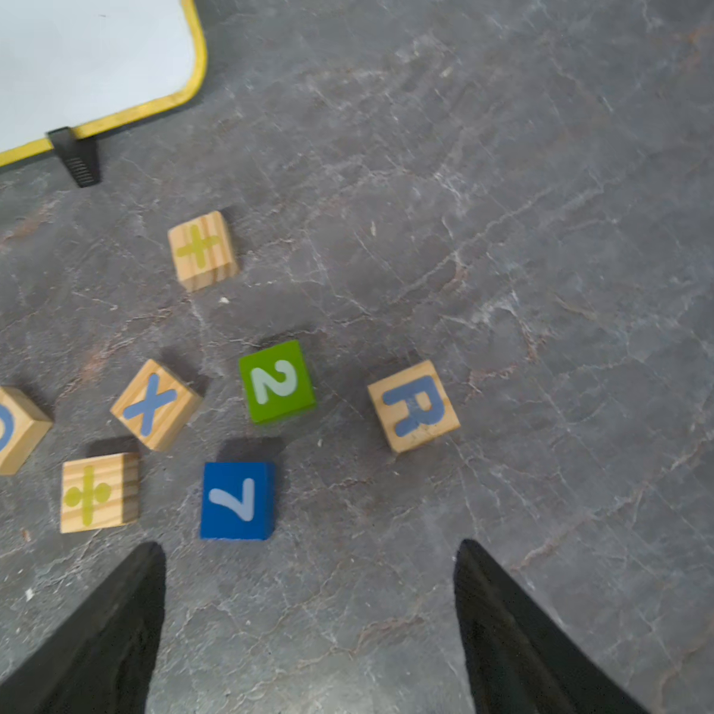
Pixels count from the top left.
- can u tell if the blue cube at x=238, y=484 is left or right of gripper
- Left
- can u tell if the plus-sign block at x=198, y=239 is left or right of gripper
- Left
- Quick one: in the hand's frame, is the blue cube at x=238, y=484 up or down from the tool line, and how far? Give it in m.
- Down by 0.039 metres
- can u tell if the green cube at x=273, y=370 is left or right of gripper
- Left
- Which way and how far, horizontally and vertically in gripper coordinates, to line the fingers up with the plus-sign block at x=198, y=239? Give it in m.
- Left by 0.060 metres and up by 0.041 metres
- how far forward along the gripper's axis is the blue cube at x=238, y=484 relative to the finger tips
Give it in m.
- 0.067 metres
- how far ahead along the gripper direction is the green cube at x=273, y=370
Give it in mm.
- 96 millimetres
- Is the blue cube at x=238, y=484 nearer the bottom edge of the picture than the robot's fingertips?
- No
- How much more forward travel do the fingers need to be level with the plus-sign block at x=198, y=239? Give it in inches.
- 5.7 inches
